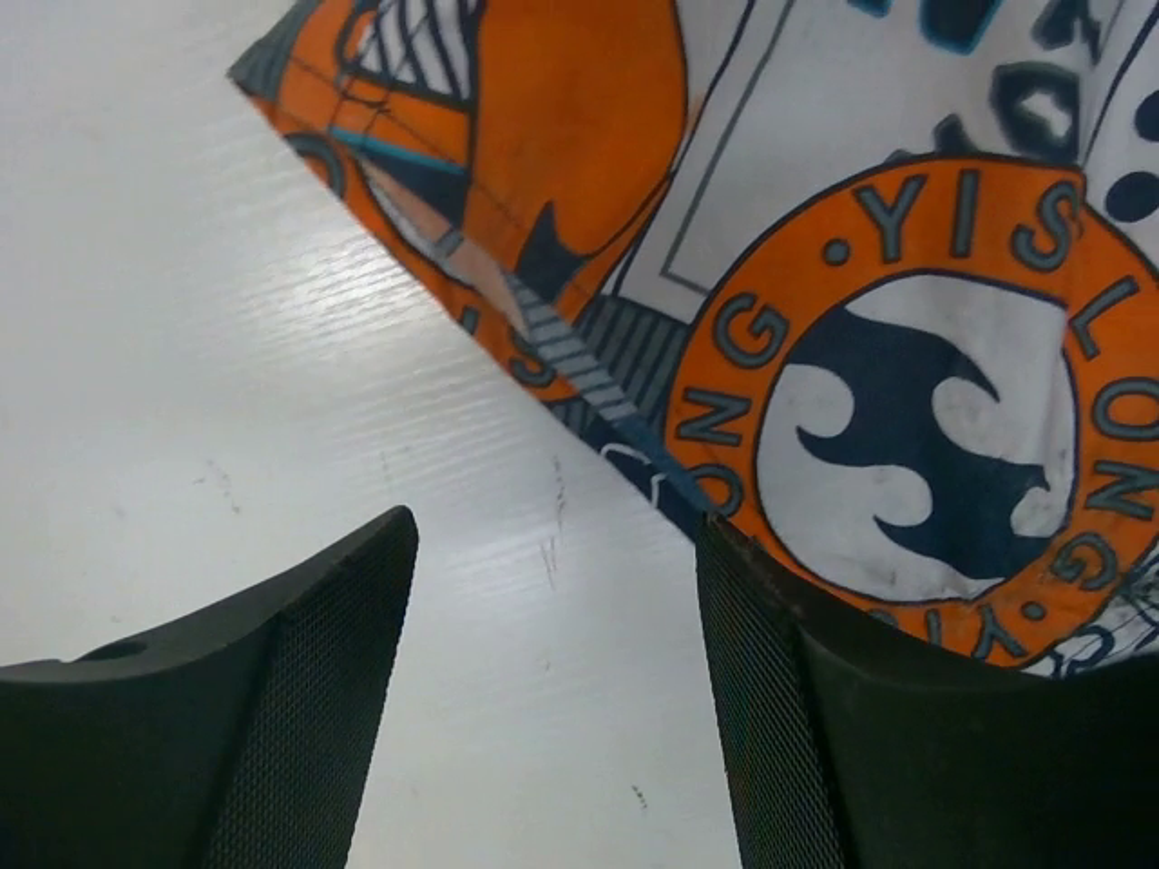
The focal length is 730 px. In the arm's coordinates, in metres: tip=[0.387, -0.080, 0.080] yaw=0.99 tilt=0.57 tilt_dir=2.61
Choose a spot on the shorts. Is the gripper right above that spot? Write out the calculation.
Shorts: pixel (870, 362)
Where the gripper would land: (584, 427)
Gap right in the image ≈ 0.077 m
Gap up in the image ≈ 0.021 m
Image right, in the arm's axes = (cos(yaw), sin(yaw)) = (cos(0.99), sin(0.99)) = (0.549, 0.836)
Image up, in the arm's axes = (-sin(yaw), cos(yaw)) = (-0.836, 0.549)
Move = gap right · image right + gap up · image up = 0.077 · (0.549, 0.836) + 0.021 · (-0.836, 0.549) = (0.025, 0.076) m
Target = tip + move = (0.387, -0.080) + (0.025, 0.076) = (0.412, -0.004) m
Distance to move = √(0.025² + 0.076²) = 0.080 m
Lined up (within 0.02 m)? 0.080 ≥ 0.02, so no
